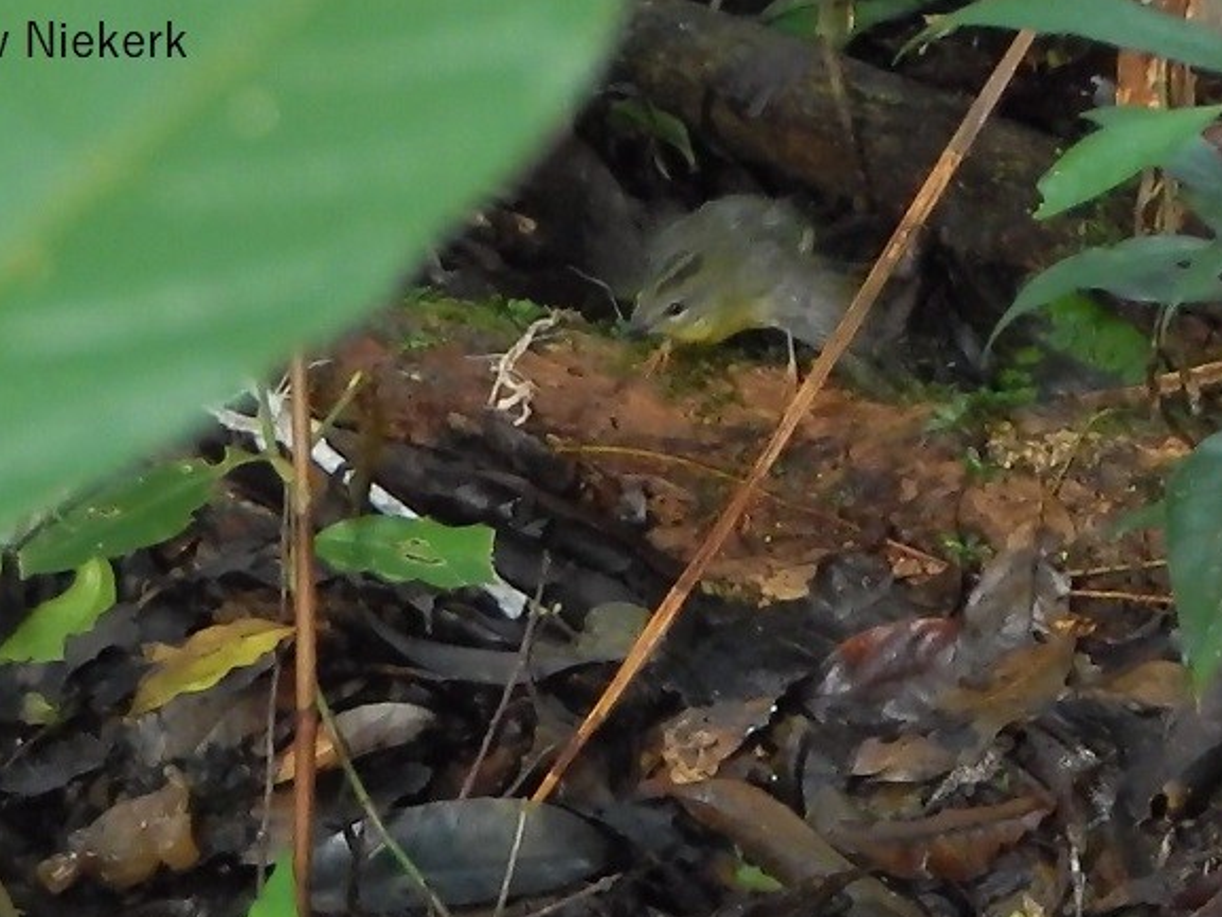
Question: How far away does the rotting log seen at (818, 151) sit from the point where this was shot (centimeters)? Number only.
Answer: 124.6

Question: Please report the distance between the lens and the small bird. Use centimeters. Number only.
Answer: 121.2

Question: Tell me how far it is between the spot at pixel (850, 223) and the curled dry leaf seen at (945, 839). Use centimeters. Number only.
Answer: 43.4

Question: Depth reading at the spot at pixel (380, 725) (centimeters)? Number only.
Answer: 96.5

